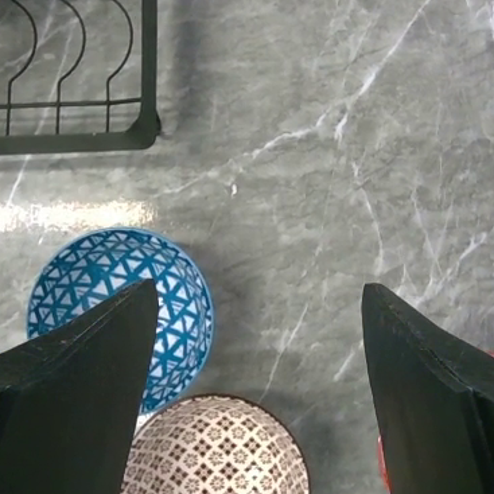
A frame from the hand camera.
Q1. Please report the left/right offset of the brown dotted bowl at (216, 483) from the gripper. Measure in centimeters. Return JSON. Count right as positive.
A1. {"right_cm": -3.4}

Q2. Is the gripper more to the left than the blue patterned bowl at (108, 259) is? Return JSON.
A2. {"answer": false}

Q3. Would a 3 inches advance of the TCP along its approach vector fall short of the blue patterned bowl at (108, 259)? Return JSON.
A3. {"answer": true}

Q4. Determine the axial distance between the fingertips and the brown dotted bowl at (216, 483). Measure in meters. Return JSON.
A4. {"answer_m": 0.012}

